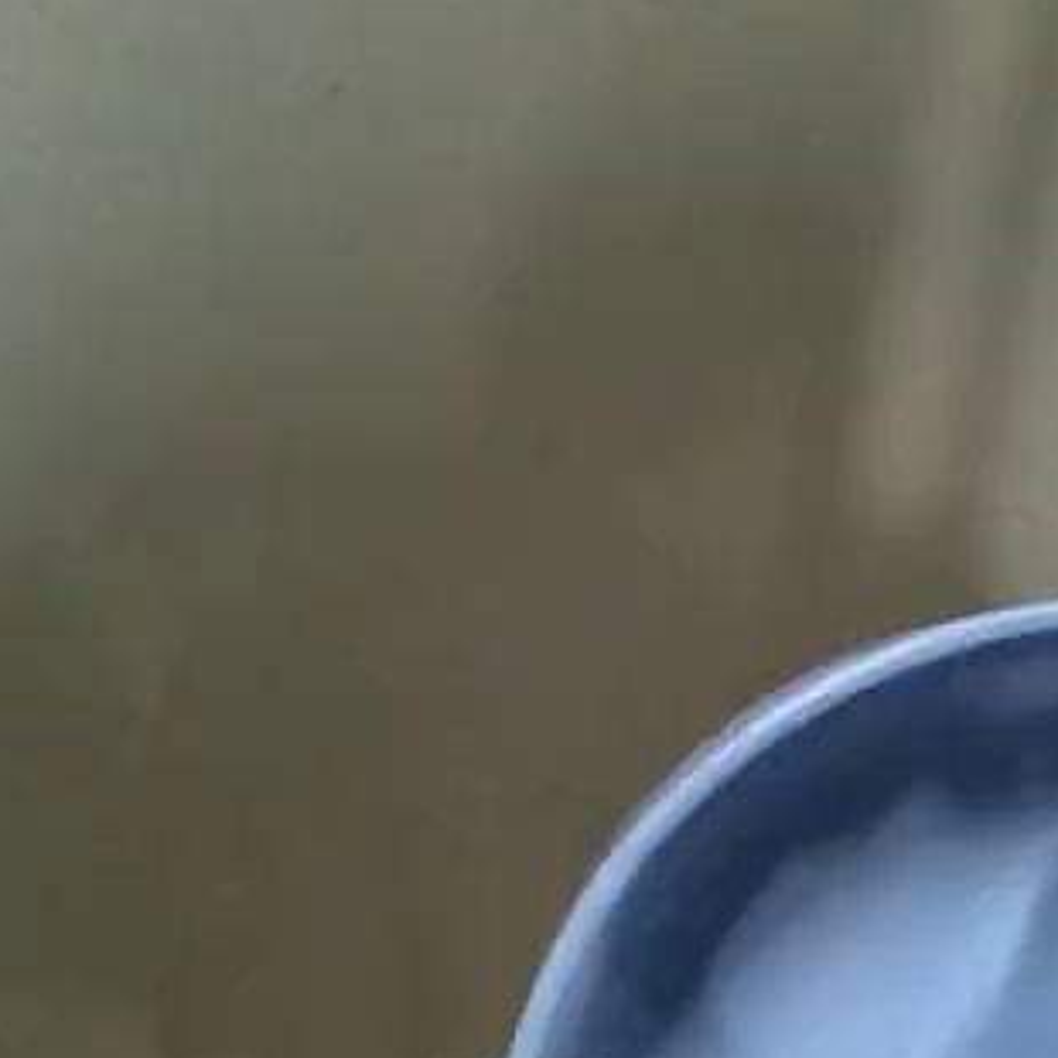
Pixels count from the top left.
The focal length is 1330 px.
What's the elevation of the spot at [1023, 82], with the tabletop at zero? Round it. It's 0 cm up.
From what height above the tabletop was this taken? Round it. It's 18 cm up.
